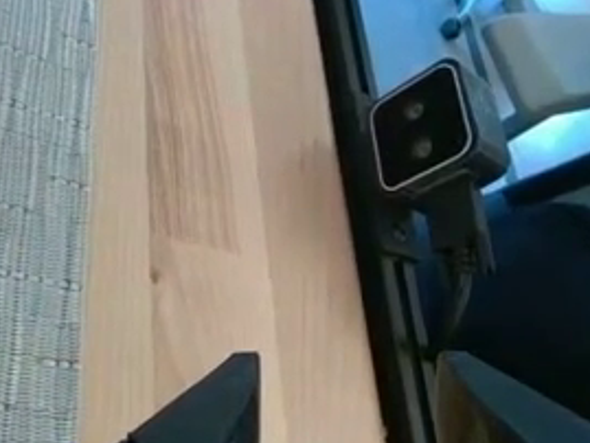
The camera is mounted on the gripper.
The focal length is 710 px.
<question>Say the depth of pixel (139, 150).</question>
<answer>Approx. 24.3cm.</answer>
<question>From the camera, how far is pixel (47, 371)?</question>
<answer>Approx. 18.9cm.</answer>
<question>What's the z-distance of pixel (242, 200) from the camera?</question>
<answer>Approx. 26.7cm.</answer>
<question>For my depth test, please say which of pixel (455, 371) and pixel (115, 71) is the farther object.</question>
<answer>Pixel (115, 71).</answer>
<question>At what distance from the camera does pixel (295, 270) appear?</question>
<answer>Approx. 27.3cm.</answer>
